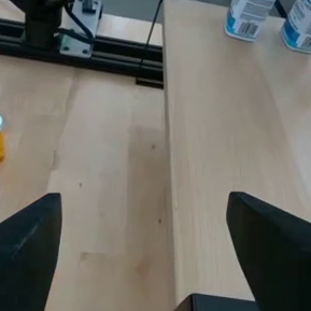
**camera to point (x=272, y=100) distance pls
I need it in cm.**
It's 34.9 cm away.

**Estimate depth: point (x=254, y=45). I need it in cm.**
Its depth is about 41.3 cm.

**For this image, determine the depth of point (x=109, y=52). I need it in cm.**
Point (x=109, y=52) sits about 56.8 cm away.

**Estimate depth: point (x=165, y=285). I need it in cm.**
That's 35.5 cm.

**Which is closer: point (x=38, y=74), point (x=31, y=186)?**
The closer one is point (x=31, y=186).

**In three-dimensional space, how far apart are point (x=8, y=34) and point (x=31, y=186) in cm?**
I get 30.2 cm.

**What's the camera's distance to point (x=8, y=34) in cm?**
Close to 54.3 cm.

**What's the length of the vector from point (x=165, y=285) to point (x=272, y=100) in cm?**
My estimate is 21.0 cm.

